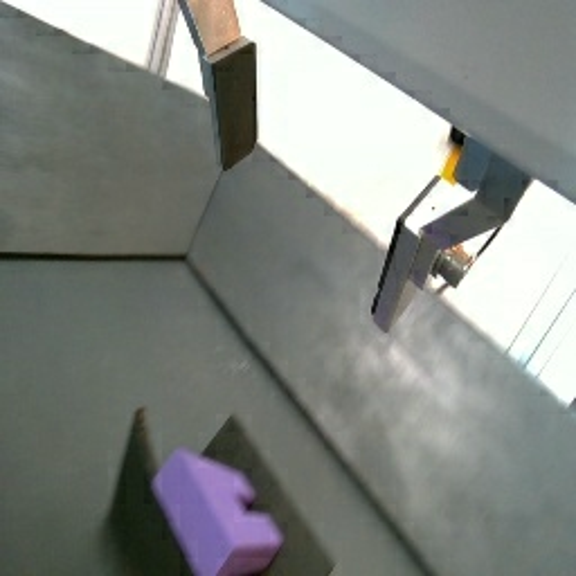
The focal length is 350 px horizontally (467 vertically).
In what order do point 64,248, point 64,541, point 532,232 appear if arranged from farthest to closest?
1. point 532,232
2. point 64,248
3. point 64,541

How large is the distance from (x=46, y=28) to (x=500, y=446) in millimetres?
612

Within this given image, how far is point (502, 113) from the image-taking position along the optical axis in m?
0.061

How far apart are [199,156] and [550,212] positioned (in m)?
0.503

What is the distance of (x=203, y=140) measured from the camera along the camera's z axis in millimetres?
575

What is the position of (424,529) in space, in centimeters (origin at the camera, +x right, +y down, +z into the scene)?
(14.1, 17.7, 34.4)

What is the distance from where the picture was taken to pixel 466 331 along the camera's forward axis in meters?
0.423

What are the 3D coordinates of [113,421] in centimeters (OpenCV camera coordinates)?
(-14.0, 8.2, 29.2)

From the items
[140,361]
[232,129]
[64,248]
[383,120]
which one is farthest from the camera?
[383,120]

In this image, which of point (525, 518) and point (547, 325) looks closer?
point (525, 518)

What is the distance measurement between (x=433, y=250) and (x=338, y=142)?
0.546 meters

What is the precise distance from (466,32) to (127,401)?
32.2 centimetres

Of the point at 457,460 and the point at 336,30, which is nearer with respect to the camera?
the point at 336,30

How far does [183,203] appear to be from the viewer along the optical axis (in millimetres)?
536

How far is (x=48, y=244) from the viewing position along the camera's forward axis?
0.389m

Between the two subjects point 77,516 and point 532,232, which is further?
point 532,232

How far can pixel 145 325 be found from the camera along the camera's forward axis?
0.396 metres

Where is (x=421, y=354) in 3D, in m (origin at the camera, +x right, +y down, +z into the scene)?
(0.167, 0.057, 0.418)

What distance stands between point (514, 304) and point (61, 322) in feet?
1.809

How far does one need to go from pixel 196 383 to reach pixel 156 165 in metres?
0.263

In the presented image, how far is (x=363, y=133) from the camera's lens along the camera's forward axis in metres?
0.586

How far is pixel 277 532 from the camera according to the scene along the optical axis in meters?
0.263

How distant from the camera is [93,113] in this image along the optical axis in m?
0.437
